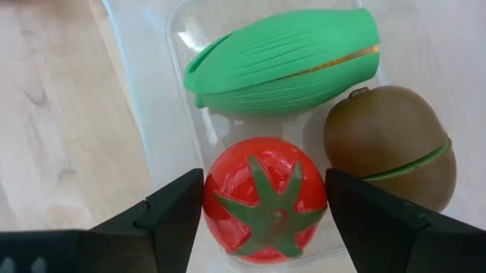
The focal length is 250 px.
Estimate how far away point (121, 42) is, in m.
0.15
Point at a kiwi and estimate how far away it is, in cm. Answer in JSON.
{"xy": [389, 144], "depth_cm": 9.7}
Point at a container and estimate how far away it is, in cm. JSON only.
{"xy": [165, 29], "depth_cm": 14.9}
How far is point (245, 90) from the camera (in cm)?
10.4
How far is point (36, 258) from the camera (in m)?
0.04
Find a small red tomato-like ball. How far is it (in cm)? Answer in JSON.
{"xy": [266, 199], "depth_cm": 9.2}
